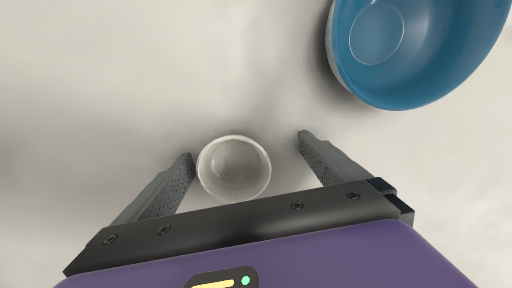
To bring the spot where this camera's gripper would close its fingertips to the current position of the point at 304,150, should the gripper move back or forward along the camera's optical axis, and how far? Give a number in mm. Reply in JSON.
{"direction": "back", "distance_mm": 21}

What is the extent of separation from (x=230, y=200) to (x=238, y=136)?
0.063 metres

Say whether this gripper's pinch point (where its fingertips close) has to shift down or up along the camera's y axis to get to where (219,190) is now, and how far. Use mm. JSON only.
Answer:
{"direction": "down", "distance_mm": 36}

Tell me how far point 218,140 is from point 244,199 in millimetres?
62

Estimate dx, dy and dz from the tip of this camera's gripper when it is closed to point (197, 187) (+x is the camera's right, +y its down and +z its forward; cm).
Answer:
(-5.3, 3.9, 1.2)

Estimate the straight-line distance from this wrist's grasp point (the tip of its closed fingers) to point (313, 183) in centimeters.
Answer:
8.4

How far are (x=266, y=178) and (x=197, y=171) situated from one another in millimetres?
61

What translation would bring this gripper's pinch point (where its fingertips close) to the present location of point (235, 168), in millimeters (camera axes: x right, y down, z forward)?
(-10, 16, -2)

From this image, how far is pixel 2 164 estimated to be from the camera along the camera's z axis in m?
0.178

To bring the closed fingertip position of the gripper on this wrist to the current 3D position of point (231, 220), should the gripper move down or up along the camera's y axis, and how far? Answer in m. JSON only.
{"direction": "down", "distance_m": 0.019}

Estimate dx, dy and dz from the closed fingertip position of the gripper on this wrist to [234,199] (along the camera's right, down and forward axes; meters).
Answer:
(-0.010, 0.043, -0.017)

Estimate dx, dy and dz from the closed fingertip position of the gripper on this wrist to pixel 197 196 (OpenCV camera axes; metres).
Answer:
(-0.055, 0.050, 0.016)

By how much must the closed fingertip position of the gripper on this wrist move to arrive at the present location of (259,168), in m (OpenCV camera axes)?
(0.014, 0.015, -0.008)

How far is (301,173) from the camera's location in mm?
197

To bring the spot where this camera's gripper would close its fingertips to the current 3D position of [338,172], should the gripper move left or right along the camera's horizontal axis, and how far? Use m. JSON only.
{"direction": "right", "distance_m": 0.056}

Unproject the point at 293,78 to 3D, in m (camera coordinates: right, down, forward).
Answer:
(0.034, -0.059, 0.163)

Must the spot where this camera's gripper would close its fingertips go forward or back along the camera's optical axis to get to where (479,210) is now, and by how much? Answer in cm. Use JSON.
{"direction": "forward", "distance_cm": 4.2}

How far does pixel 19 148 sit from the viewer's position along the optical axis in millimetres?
173

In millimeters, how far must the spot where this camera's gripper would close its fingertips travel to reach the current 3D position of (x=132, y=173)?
120

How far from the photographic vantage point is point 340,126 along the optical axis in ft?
0.594
